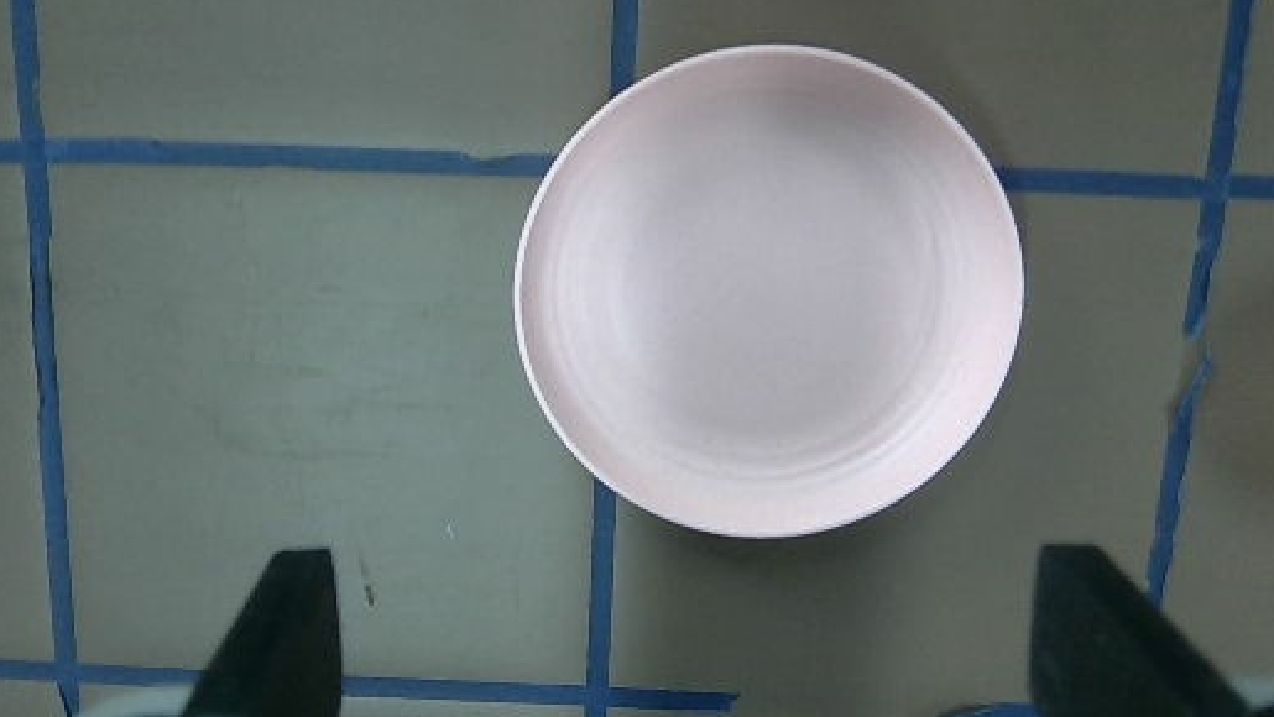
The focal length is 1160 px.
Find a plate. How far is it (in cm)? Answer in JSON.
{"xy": [768, 278], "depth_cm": 47.4}
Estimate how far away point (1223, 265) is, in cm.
47.3
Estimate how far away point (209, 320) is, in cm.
48.8
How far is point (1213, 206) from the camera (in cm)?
46.8
